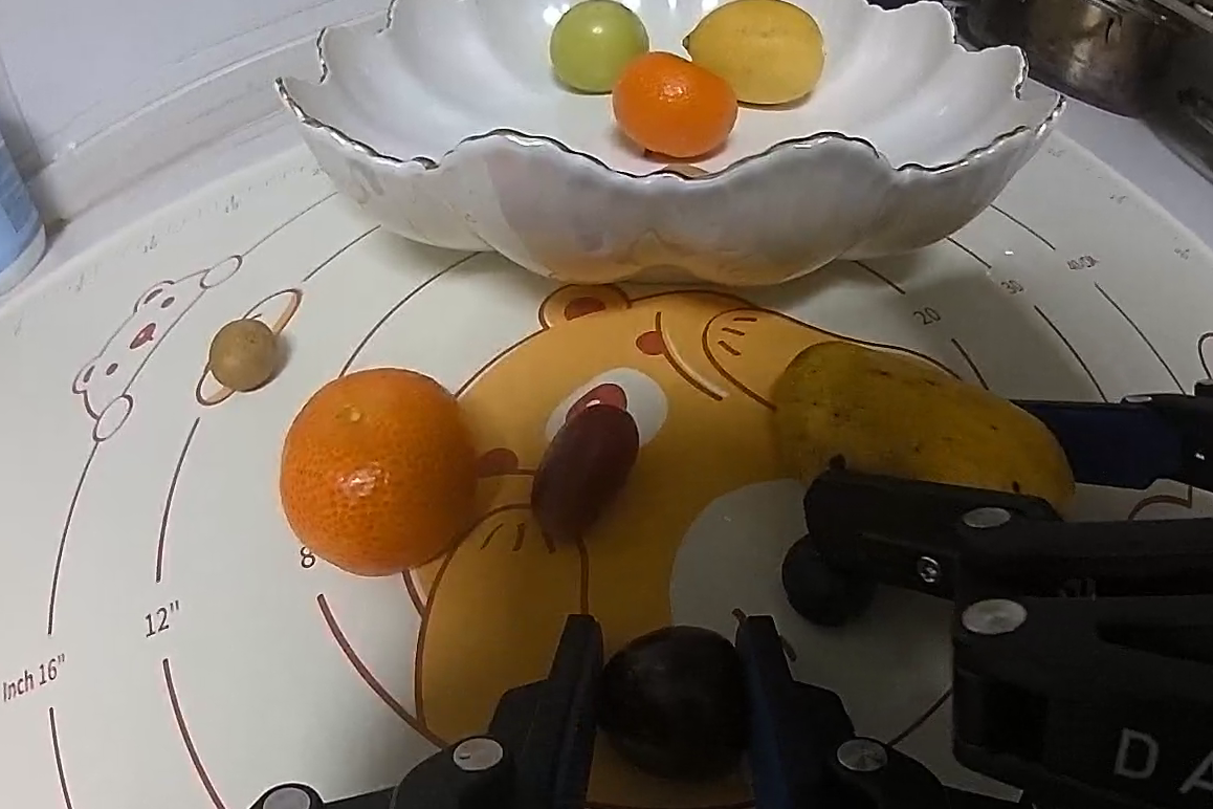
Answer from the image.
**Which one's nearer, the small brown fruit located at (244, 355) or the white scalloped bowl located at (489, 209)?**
The white scalloped bowl.

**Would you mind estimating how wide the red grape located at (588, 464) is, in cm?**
1.8cm.

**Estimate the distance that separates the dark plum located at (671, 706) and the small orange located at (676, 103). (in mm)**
199mm.

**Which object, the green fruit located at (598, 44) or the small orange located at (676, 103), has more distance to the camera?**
The green fruit.

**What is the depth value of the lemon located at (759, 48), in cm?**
23.4cm.

